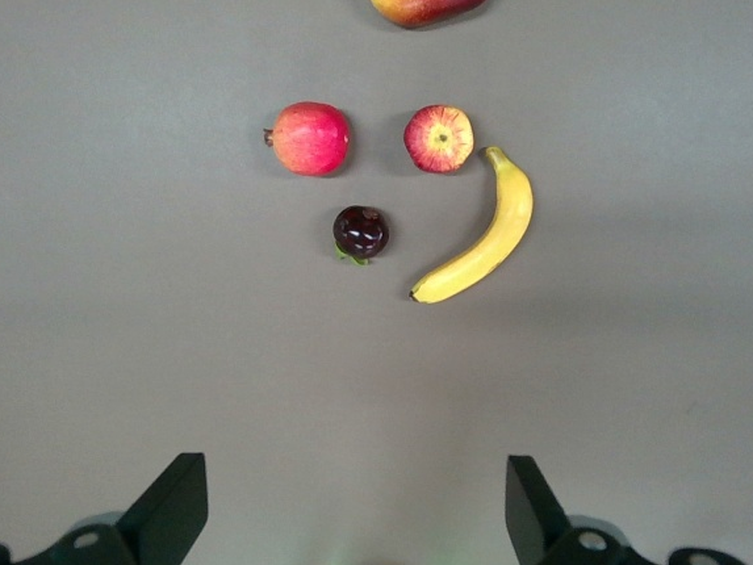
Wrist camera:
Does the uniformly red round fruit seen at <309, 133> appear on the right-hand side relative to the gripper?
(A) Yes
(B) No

B

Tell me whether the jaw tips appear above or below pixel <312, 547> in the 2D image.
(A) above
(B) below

A

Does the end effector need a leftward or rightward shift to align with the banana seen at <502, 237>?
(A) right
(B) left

A

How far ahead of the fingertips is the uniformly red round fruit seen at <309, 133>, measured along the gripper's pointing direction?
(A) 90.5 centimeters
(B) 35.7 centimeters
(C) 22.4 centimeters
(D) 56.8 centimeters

B

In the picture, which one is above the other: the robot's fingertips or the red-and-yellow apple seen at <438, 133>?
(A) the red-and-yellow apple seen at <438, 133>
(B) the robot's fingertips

A

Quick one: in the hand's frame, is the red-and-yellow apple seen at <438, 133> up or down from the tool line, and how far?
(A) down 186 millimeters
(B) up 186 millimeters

B

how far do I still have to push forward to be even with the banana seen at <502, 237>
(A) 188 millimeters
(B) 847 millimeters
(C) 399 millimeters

C

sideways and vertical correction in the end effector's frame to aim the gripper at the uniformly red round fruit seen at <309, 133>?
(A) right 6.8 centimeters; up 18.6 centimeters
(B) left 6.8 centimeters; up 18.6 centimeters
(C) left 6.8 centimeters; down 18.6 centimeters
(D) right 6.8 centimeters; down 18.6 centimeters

B

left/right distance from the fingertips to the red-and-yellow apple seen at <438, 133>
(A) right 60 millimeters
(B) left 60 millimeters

A

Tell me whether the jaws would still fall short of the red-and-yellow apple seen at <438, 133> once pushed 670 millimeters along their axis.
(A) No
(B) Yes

A

